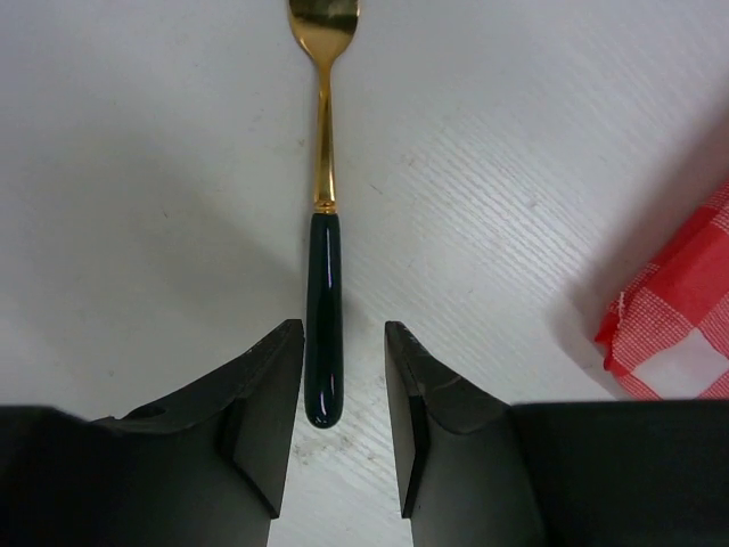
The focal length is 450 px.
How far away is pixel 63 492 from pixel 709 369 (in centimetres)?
20.2

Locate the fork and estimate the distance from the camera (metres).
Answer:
(325, 171), 0.156 metres

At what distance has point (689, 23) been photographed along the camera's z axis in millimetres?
158

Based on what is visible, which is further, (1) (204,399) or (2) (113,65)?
(2) (113,65)

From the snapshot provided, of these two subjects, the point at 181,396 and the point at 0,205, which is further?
the point at 0,205

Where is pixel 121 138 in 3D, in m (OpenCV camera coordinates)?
(-0.084, -0.048, 0.151)

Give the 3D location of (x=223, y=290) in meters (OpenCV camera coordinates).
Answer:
(-0.053, 0.004, 0.164)

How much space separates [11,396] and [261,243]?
111 millimetres

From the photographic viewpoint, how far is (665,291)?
0.506 feet

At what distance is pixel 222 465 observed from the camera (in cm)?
6.8

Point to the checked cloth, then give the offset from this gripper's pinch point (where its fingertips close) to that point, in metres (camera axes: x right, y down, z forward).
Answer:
(684,308), offset (0.116, -0.006, 0.004)

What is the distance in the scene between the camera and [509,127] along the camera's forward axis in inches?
6.28

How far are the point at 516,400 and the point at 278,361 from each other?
116 millimetres

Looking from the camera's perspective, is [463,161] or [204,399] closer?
[204,399]

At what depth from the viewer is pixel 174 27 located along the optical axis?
14.5cm

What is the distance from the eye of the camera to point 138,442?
0.145 ft

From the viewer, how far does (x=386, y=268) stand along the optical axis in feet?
0.55

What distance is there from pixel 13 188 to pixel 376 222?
0.413 ft

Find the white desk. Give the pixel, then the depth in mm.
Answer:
[137, 171], 153 mm

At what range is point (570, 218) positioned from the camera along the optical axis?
0.17 metres
